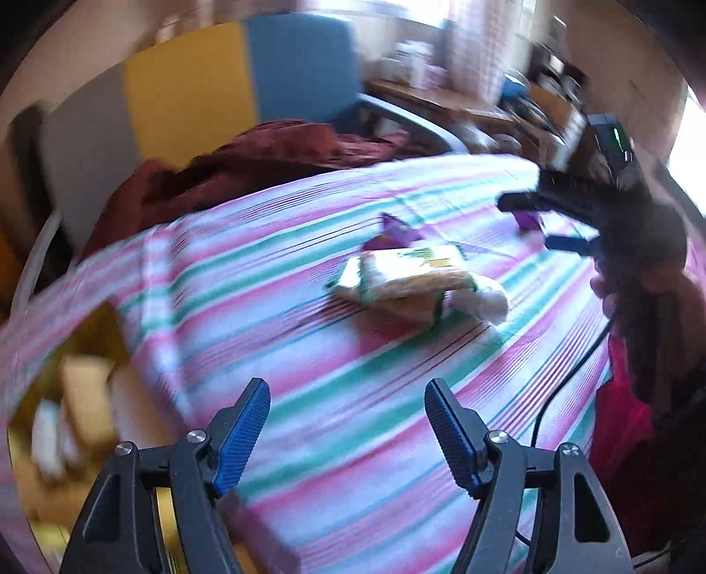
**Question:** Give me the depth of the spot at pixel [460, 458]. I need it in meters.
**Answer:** About 0.073 meters

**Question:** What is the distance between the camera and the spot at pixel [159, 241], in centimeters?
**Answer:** About 29.9 centimeters

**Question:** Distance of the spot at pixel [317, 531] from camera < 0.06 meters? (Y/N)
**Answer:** N

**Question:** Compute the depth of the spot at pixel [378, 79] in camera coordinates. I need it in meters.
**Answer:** About 0.942 meters

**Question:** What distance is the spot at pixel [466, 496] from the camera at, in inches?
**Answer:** About 6.0 inches

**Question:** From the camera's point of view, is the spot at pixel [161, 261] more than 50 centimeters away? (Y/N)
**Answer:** N

